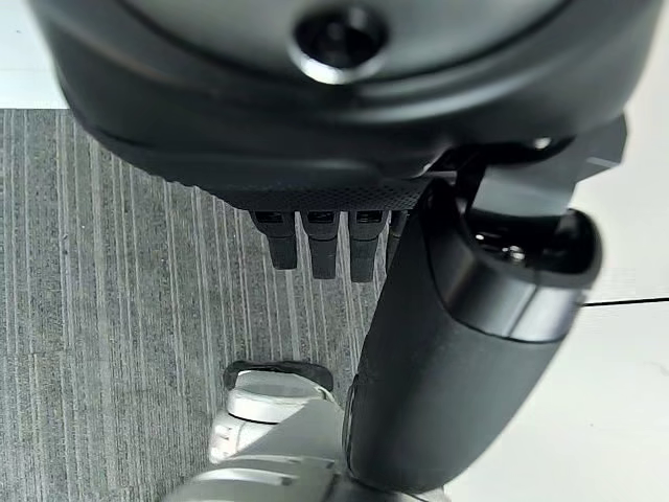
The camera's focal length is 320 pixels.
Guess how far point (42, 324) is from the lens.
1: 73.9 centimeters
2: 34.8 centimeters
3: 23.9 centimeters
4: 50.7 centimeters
4

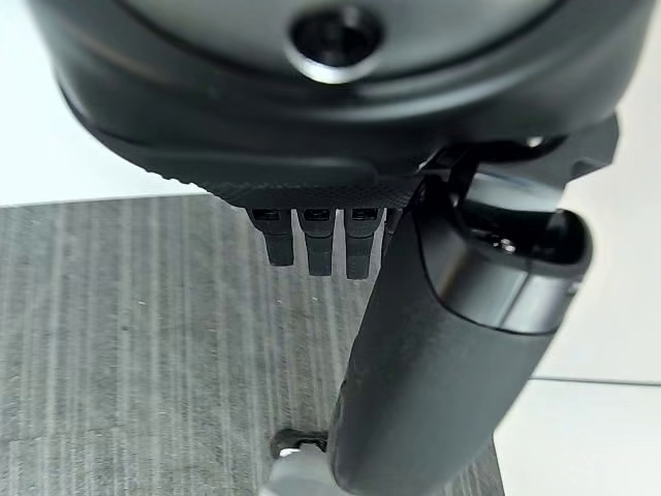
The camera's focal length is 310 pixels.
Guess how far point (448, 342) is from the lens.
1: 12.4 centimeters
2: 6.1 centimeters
2

